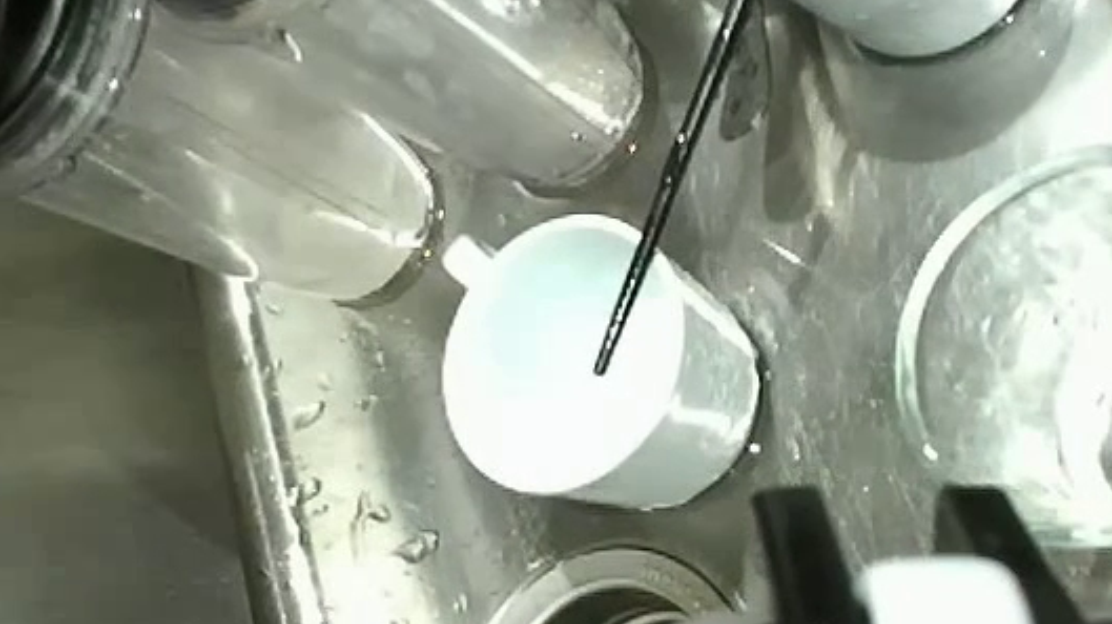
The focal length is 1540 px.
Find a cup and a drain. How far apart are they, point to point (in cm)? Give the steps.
Cup: pixel (627, 435), depth ≈ 45.8 cm
Drain: pixel (589, 610), depth ≈ 51.9 cm
Offset in the image plane ≈ 5.9 cm
Depth offset = 51.9 - 45.8 = 6.1 cm
Total distance = sqrt(offset in the image plane^2 + depth offset^2) = sqrt(5.9^2 + 6.1^2) = 8.5 cm
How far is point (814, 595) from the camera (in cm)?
14.0
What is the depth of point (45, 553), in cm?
51.2
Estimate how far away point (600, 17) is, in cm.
52.2
